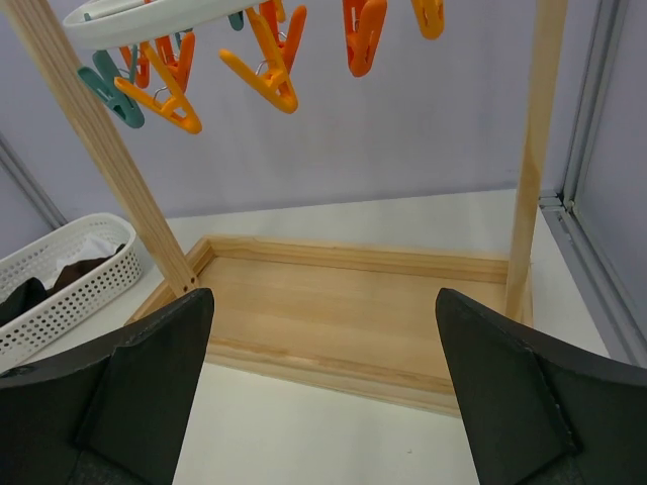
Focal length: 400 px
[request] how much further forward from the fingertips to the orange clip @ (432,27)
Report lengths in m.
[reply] Looking down the gripper's axis, the fingertips are behind the orange clip @ (432,27) by 0.198 m.
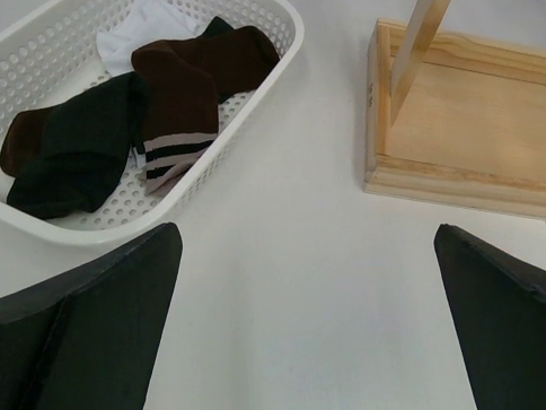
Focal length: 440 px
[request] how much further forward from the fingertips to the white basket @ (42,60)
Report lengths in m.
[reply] Looking down the gripper's axis, the fingertips are behind the white basket by 0.302 m.
